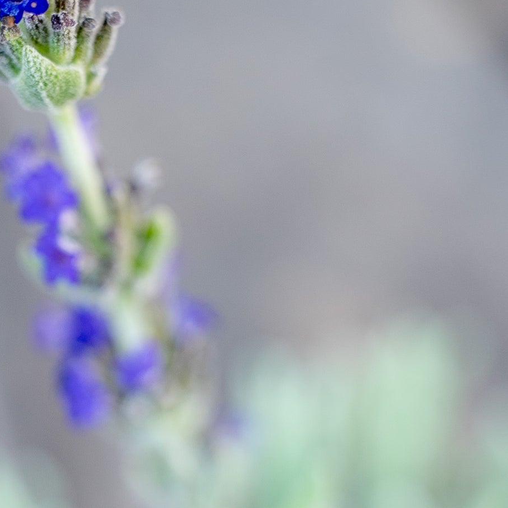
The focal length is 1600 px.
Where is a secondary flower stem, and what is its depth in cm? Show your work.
Position in the image: (81, 165)
Edges: (61, 109), (104, 230)
Span in pixels = √((104 - 61)² + (230 - 109)²) = 128 px
Real span ≈ 1.7 cm
Depth = focal length × real span / span in pixels = 1600 × 1.7 / 128 = 21.2 cm
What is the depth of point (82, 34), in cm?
19.0
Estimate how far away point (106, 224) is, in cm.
21.2
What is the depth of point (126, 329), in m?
0.225
